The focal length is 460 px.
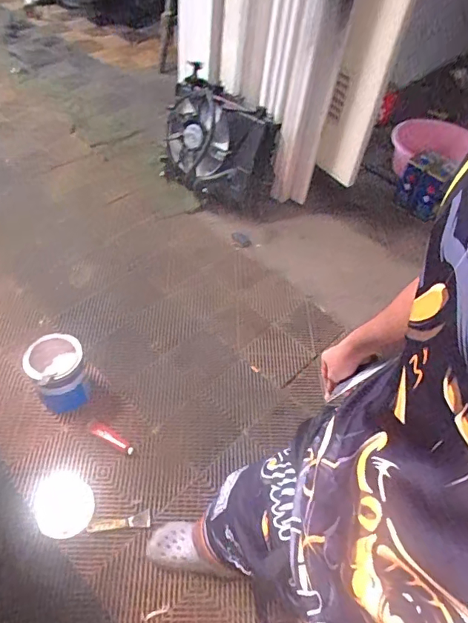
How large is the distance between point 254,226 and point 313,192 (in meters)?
0.39

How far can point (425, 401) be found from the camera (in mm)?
312

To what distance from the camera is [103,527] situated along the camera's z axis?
1.25 metres

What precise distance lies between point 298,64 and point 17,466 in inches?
63.65

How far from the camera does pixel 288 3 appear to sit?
1.55 m

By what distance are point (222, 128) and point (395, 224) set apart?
90.6 centimetres

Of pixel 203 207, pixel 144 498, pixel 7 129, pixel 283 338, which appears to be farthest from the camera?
pixel 7 129

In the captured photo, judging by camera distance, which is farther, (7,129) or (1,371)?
(7,129)

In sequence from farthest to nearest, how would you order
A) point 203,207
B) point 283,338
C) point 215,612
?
point 203,207, point 283,338, point 215,612

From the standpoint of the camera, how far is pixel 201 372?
1.62 meters

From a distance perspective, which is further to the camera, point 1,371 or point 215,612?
point 1,371

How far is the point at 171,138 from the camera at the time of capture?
6.791 ft

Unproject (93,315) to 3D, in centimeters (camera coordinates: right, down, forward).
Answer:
(-53.2, 1.7, 174.3)

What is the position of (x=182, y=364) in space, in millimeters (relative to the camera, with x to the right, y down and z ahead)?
(-183, 191, 1641)

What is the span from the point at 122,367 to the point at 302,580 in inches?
49.77

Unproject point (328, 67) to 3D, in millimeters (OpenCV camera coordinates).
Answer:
(340, -878, 1678)

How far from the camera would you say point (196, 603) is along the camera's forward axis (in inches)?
46.05

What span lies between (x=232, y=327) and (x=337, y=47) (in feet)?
3.44

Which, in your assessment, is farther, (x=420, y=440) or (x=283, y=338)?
(x=283, y=338)

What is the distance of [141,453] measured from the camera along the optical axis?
4.658 ft

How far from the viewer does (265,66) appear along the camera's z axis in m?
1.74

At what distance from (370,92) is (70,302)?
4.458 feet

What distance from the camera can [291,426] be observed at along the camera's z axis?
1533 millimetres
